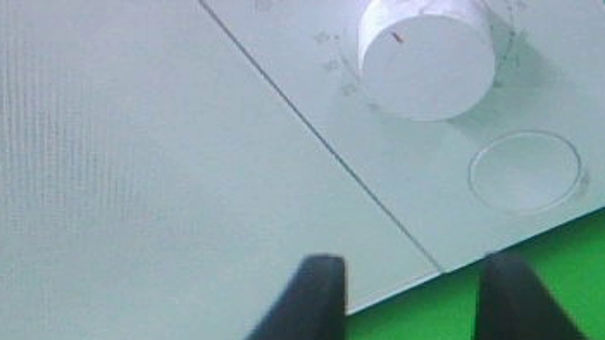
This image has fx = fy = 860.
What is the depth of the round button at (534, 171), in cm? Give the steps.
Actual span: about 3.4 cm
Opposite edges: (469, 171), (580, 171)
Apparent span = 580 - 469 = 111 px
Depth = focal length * actual span / apparent span = 860 * 3.4 / 111 = 26.3 cm
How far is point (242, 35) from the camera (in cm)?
23.2
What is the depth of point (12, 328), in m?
0.303
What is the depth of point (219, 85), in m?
0.242
